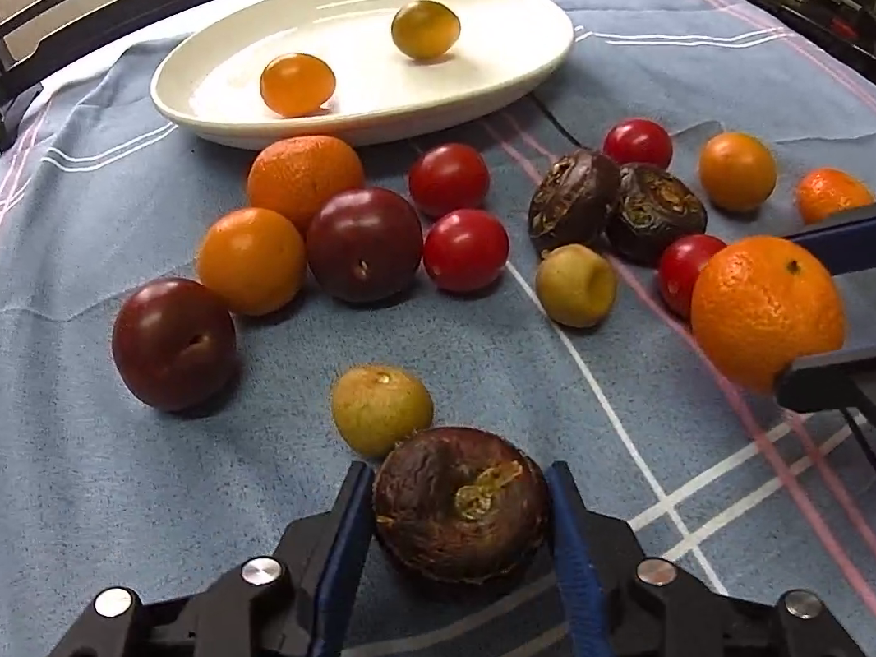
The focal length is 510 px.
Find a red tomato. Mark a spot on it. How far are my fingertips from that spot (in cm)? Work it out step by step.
Where the fingertips would meet: pixel (456, 483), depth ~ 13.1 cm
Red tomato: pixel (466, 247), depth ~ 15.9 cm
Forward = object depth - fingertip depth = 15.9 - 13.1 = 2.8 cm
Right of the fingertips ~ 0.3 cm
Down from the fingertips ~ -6.8 cm
Straight-line distance = sqrt(forward**2 + right**2 + down**2) = sqrt(2.8**2 + 0.3**2 + (-6.8)**2) = 7.4 cm
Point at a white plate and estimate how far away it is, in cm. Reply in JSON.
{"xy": [516, 35], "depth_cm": 28.5}
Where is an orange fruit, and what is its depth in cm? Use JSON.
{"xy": [767, 306], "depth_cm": 10.2}
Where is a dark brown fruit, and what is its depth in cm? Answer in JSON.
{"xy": [658, 210], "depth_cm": 16.8}
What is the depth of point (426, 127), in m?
0.205
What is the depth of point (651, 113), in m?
0.234
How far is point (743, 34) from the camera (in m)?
0.341
